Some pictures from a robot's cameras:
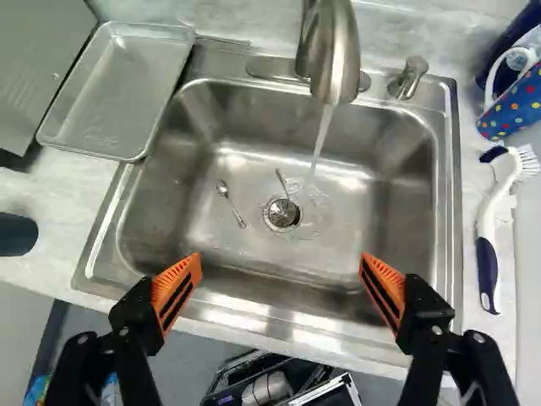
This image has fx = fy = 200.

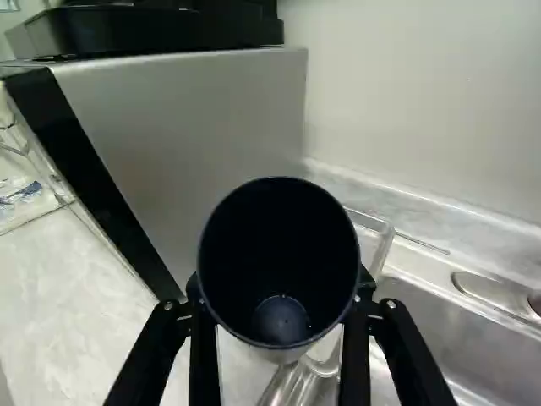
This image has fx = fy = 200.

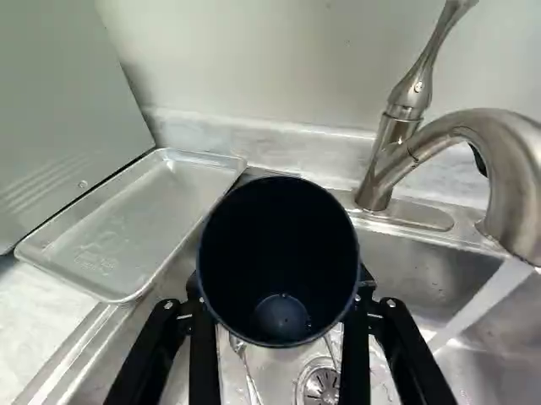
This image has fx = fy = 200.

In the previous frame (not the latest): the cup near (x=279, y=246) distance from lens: 17 cm.
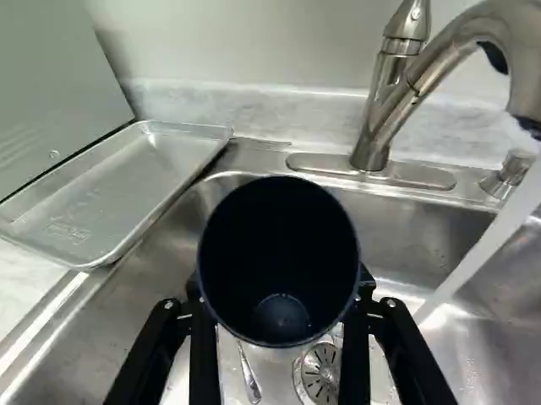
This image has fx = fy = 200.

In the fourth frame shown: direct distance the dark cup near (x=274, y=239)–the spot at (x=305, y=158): 22 cm.
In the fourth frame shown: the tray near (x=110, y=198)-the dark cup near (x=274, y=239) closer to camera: The dark cup.
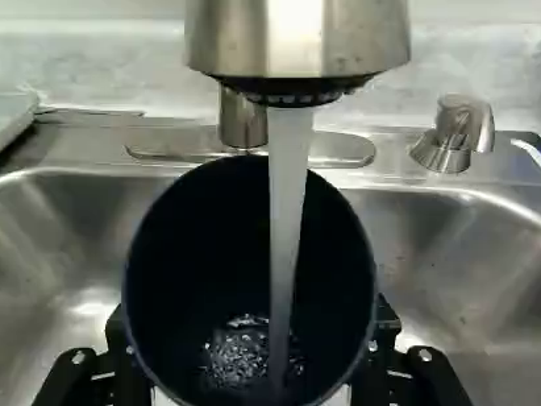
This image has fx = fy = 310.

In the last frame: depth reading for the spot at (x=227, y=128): 30 cm.
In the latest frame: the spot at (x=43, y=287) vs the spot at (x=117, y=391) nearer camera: The spot at (x=117, y=391).
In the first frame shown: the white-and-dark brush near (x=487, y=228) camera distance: 32 cm.
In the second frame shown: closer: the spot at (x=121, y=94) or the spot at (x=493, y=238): The spot at (x=121, y=94).
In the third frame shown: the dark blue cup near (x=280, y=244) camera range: 17 cm.
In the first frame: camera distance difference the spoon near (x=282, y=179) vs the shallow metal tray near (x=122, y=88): 18 cm.
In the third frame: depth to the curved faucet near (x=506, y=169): 11 cm.
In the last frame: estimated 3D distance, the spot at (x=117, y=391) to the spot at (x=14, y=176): 30 cm.
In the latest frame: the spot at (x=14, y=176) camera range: 30 cm.
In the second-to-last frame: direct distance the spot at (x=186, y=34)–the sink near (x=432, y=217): 51 cm.
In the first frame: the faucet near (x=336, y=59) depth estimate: 19 cm.
